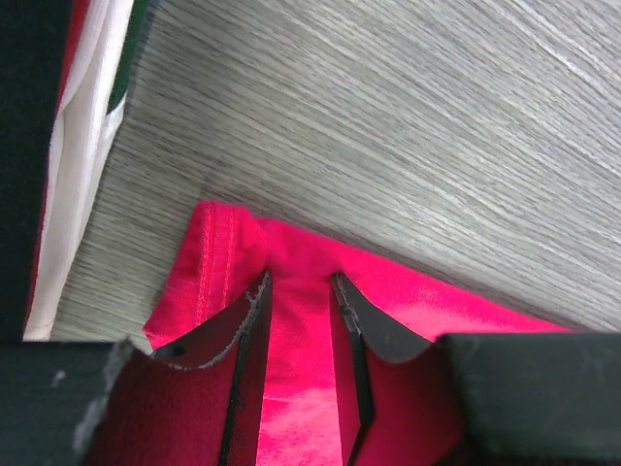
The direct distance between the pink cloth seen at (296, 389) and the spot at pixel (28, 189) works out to 12.7 centimeters.
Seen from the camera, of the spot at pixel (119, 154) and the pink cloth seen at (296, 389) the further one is the pink cloth seen at (296, 389).
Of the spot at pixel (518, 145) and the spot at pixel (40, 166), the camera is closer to the spot at pixel (40, 166).
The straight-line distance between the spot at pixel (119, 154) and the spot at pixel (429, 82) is 11.6 centimeters.
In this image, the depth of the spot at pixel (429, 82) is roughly 14.2 centimeters.
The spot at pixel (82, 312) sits 14.7 centimeters from the camera.
